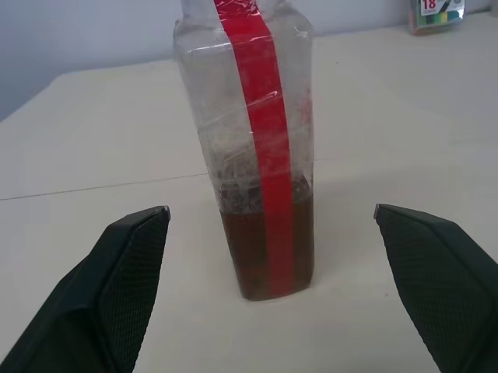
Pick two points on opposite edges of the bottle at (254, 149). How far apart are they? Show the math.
True size ≈ 4.9 cm
Edges: (202, 150), (313, 149)
Size in pixels = sqrt((313 - 202)^2 + (150 - 149)^2) = 111 px
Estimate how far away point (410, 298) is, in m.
0.082
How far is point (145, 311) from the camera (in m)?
0.078
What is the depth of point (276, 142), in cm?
12.6
